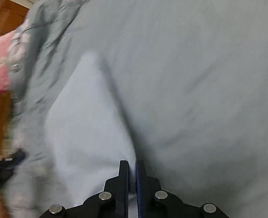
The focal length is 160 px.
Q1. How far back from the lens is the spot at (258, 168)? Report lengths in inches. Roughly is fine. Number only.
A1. 4

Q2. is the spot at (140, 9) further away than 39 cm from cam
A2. No.

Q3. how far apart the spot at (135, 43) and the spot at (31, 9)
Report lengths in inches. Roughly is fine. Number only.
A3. 21

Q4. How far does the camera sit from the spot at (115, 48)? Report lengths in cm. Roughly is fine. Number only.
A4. 27

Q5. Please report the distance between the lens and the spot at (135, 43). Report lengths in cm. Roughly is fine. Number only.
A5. 24

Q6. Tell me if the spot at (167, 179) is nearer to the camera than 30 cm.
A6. Yes.

